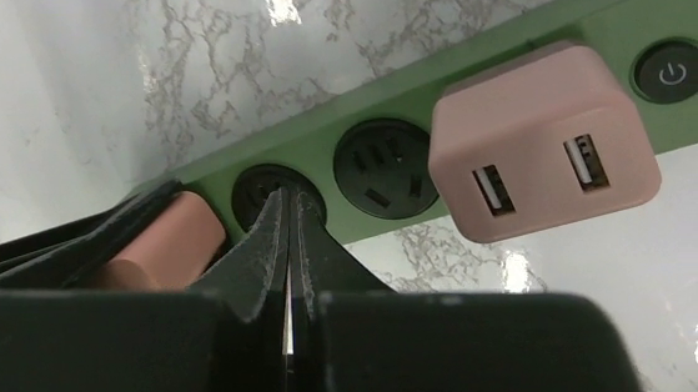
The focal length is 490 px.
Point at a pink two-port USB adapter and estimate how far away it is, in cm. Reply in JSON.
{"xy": [542, 140], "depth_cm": 10.6}
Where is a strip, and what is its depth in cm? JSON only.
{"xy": [548, 21], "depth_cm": 13.6}
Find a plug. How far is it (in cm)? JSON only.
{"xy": [155, 240], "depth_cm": 16.0}
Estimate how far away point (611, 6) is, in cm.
12.3
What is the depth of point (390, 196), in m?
0.162
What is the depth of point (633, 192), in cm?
10.4
